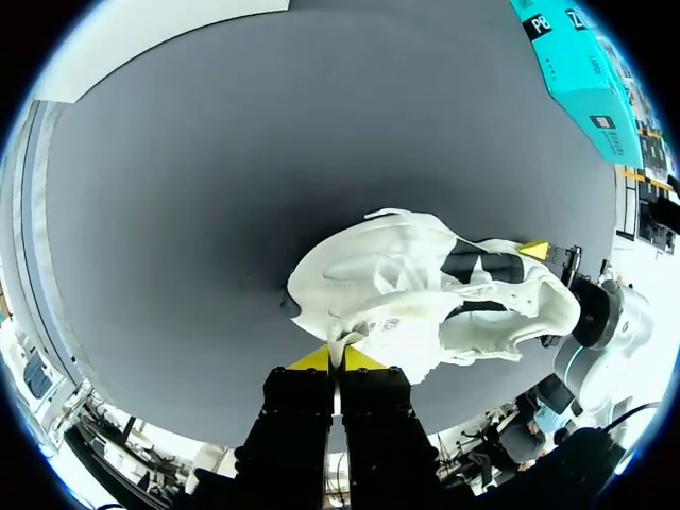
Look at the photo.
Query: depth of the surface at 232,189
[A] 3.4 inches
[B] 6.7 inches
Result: [B] 6.7 inches
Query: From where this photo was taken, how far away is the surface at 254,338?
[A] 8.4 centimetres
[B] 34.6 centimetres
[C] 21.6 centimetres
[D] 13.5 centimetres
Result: [C] 21.6 centimetres
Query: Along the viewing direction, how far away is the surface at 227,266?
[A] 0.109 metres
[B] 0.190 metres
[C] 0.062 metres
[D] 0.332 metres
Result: [B] 0.190 metres
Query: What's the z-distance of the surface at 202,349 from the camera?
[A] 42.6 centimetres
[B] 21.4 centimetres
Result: [B] 21.4 centimetres
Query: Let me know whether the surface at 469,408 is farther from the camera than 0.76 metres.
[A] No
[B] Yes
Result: [A] No
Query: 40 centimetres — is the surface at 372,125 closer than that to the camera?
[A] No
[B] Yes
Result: [B] Yes
